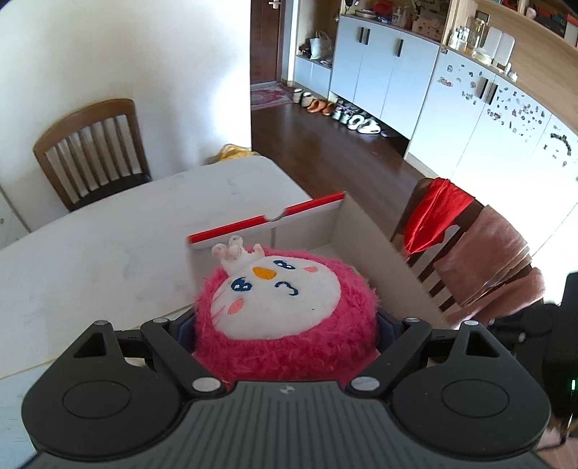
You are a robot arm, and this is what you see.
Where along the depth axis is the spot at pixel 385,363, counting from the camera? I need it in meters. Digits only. 0.07
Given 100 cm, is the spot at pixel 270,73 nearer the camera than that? no
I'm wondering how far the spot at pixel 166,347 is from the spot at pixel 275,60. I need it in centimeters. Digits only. 324
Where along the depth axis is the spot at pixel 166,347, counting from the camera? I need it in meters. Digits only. 0.07
